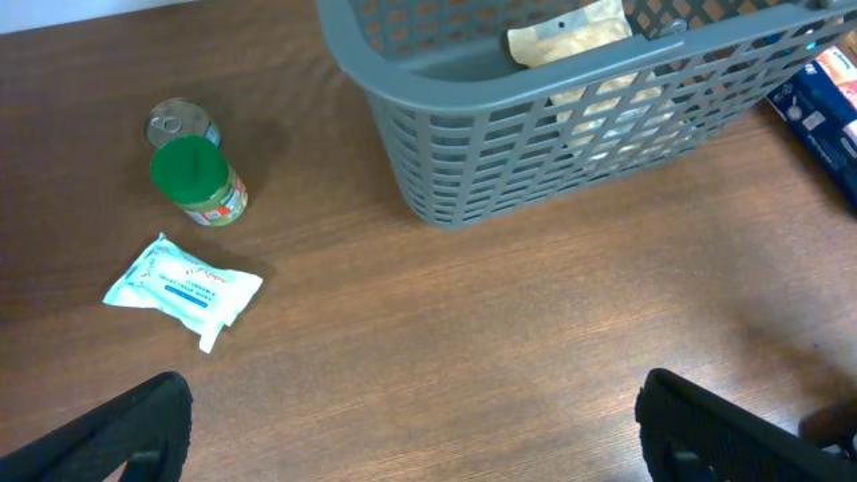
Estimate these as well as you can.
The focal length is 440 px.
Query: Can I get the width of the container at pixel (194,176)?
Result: ~61 mm
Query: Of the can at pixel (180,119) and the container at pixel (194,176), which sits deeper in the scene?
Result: The can
